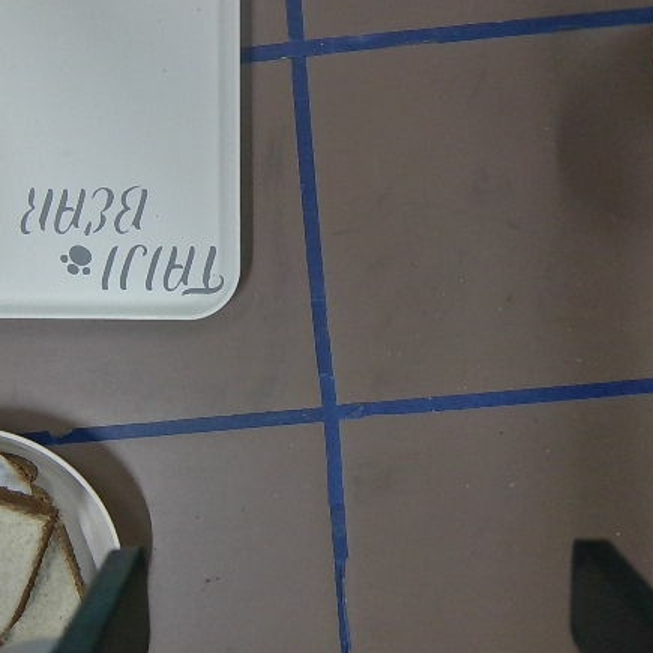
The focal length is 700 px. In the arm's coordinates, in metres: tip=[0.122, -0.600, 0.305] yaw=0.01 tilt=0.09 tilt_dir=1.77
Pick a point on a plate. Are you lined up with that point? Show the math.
Plate: at (81, 509)
Spot straight below the gripper: (331, 382)
Gap right in the image ≈ -0.172 m
Gap up in the image ≈ -0.084 m
Image right, in the arm's axes = (cos(yaw), sin(yaw)) = (cos(0.01), sin(0.01)) = (1.000, 0.010)
Image up, in the arm's axes = (-sin(yaw), cos(yaw)) = (-0.010, 1.000)
Move = gap right × image right + gap up × image up = -0.172 × (1.000, 0.010) + (-0.084) × (-0.010, 1.000) = (-0.171, -0.086) m
Target = tip + move = (0.122, -0.600) + (-0.171, -0.086) = (-0.049, -0.686) m
Distance to move = √((-0.171)² + (-0.086)²) = 0.191 m
Lined up (within 0.02 m)? 0.191 ≥ 0.02, so no
